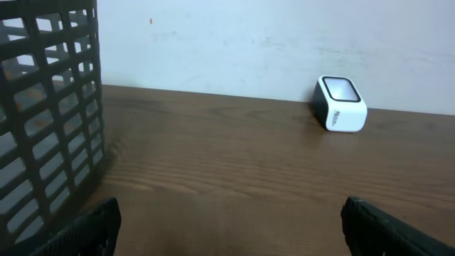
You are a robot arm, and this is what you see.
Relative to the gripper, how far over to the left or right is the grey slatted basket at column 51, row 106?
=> 15.0 cm to the left
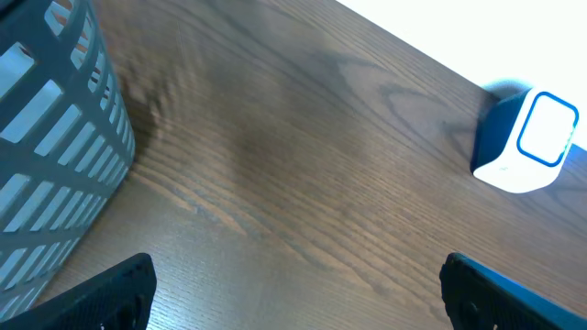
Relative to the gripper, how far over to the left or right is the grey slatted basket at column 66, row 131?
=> 14.1 cm to the left
